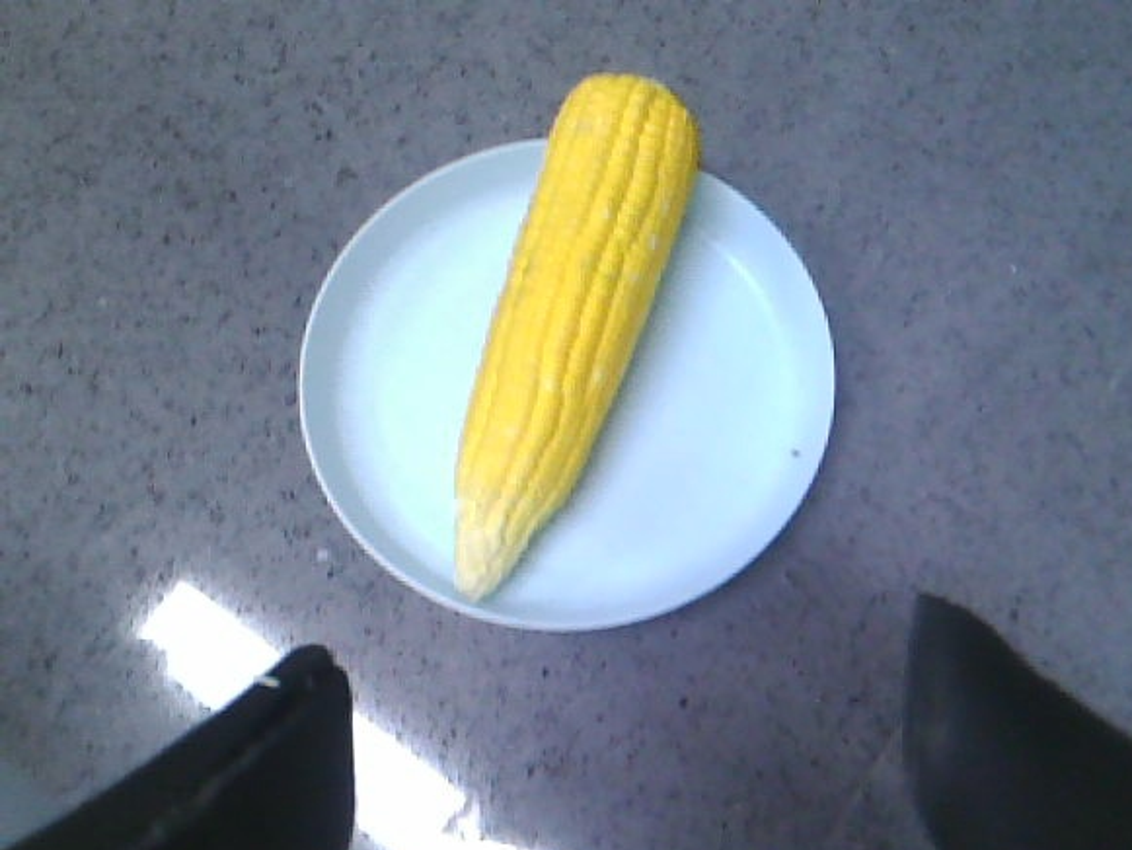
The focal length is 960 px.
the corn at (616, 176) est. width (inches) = 2
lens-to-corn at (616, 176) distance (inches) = 12
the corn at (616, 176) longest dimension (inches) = 7
